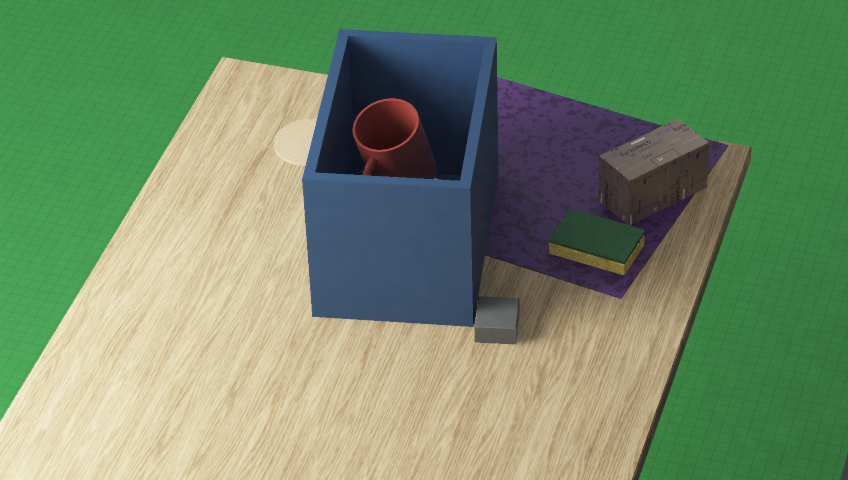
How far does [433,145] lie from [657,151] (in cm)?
29.2

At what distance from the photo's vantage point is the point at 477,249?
10.981ft

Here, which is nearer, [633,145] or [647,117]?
[633,145]

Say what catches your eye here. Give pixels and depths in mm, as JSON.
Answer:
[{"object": "block", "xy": [497, 320], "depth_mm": 3322}, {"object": "sponge", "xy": [596, 241], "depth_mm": 3429}]

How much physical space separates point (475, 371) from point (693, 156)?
17.05 inches

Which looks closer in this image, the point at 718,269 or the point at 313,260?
the point at 313,260

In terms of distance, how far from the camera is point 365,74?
3.482m

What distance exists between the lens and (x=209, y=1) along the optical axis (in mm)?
5383

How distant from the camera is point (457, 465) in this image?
10.416 feet

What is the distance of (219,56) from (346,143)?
179.8cm

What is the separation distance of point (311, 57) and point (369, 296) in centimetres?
194.5

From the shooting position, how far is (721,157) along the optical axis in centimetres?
359.1

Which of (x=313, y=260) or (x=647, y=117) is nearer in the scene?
(x=313, y=260)

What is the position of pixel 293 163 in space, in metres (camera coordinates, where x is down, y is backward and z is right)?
(-0.101, -3.605, -0.172)

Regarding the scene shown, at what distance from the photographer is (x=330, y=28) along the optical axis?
5303mm

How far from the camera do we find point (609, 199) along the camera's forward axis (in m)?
3.502

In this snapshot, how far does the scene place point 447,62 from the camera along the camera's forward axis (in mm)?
3453

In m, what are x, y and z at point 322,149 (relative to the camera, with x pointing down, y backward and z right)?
(-0.109, -3.288, -0.122)
